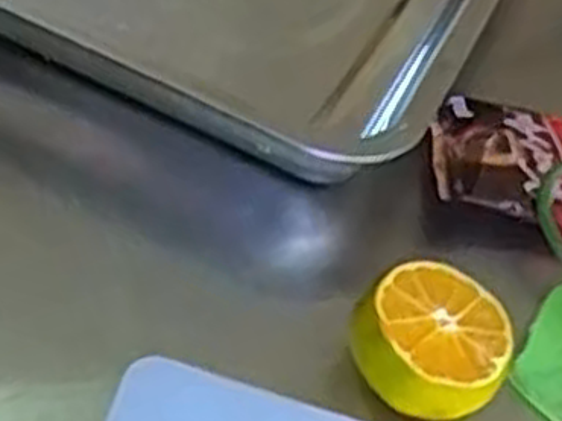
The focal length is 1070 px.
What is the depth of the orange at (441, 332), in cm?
38.8
